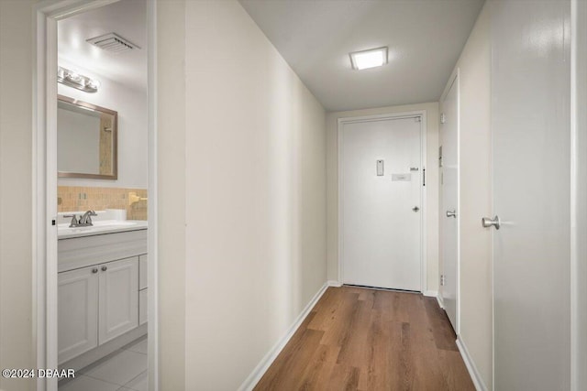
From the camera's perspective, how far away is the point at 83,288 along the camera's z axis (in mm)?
1874

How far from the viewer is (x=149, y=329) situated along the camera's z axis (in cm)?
116

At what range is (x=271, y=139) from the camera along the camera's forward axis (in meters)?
2.07

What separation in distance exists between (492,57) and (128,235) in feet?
8.42

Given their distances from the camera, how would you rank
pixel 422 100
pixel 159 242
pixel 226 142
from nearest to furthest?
pixel 159 242 → pixel 226 142 → pixel 422 100

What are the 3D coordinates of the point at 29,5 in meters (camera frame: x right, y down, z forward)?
(-1.20, -0.87, 1.30)

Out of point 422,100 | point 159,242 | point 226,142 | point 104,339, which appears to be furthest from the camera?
point 422,100

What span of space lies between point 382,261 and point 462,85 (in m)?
2.17

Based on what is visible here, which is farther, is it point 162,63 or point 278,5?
point 278,5

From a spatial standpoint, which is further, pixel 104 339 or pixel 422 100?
pixel 422 100

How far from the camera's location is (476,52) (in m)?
1.79

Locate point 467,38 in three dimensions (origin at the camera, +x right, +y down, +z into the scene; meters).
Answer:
(1.21, -1.10, 2.00)

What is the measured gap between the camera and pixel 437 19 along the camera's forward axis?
5.93ft

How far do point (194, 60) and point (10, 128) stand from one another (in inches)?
33.0

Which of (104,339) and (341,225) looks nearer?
(104,339)

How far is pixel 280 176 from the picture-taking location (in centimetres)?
222

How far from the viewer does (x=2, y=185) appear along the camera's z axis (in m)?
1.20

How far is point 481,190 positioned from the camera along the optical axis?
166 cm

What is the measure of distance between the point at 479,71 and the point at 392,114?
1784 mm

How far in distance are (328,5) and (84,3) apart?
122 centimetres

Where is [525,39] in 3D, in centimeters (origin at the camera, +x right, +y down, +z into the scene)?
(84, -57, 104)

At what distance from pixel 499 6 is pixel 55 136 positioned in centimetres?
217

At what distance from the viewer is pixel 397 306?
119 inches
